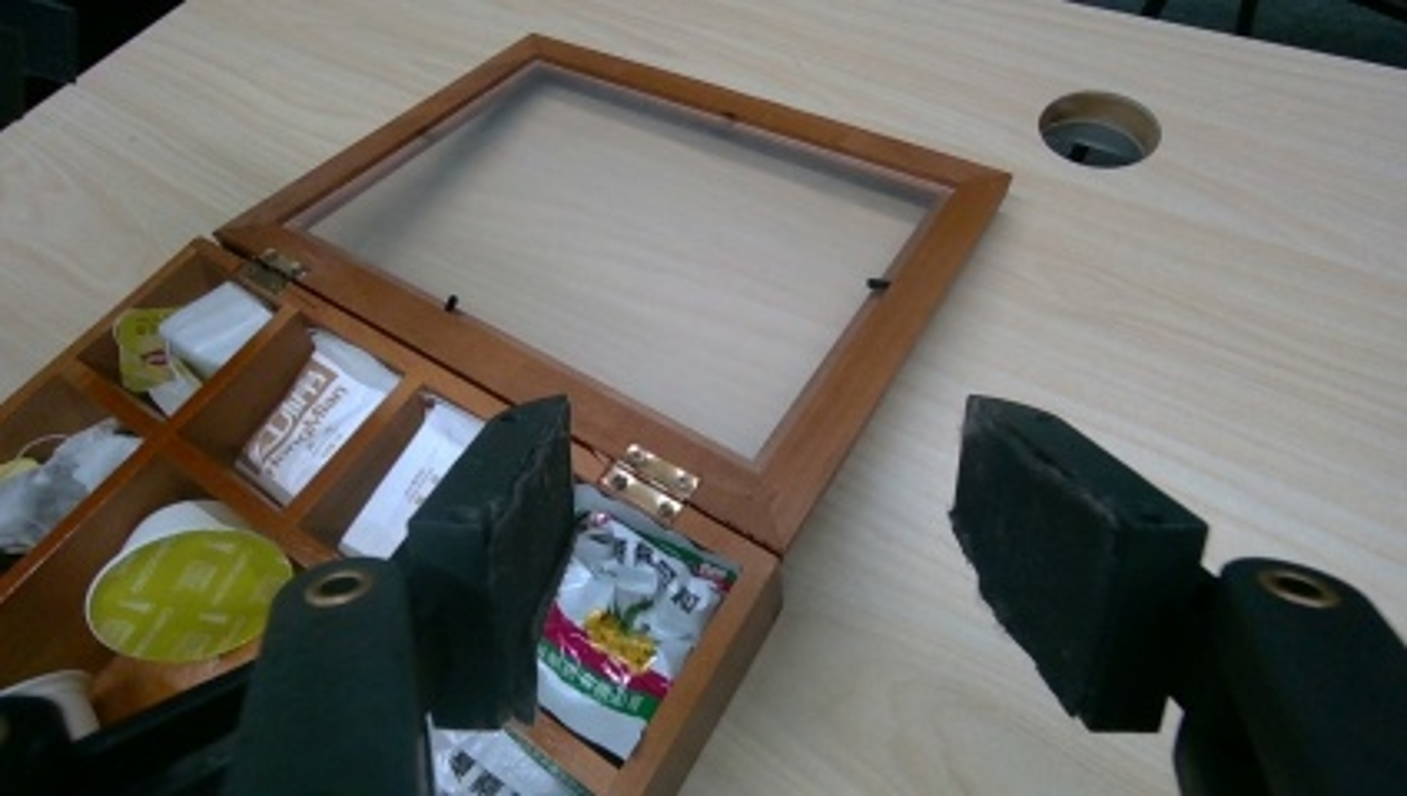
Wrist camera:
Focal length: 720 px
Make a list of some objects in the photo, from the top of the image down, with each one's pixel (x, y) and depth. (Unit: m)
wooden compartment box: [721, 290]; 0.298 m
white sachet: [210, 330]; 0.260 m
yellow green tea bag: [144, 353]; 0.269 m
white sachet: [340, 386]; 0.253 m
white sachet: [446, 432]; 0.229 m
clear plastic wrapper: [34, 499]; 0.228 m

